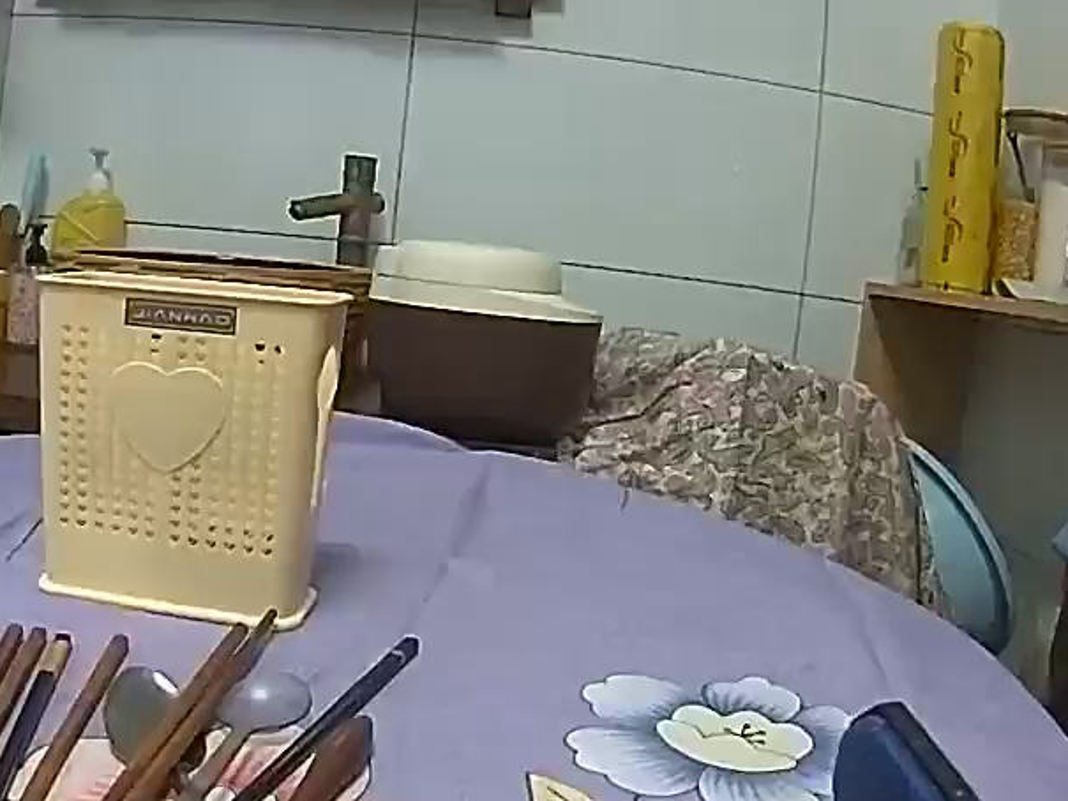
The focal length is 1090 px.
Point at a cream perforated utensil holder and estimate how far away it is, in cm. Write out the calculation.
Position in the image: (180, 399)
Edges: (41, 430), (322, 461)
Span in pixels = sqrt((322 - 41)^2 + (461 - 430)^2) = 283 px
Actual span: about 13.6 cm
Depth = focal length * actual span / span in pixels = 1090 * 13.6 / 283 = 52.4 cm
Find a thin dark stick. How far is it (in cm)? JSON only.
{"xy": [53, 662], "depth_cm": 42.5}
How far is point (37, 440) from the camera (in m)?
0.81
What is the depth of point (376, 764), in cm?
37.8
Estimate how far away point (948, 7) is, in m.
1.42
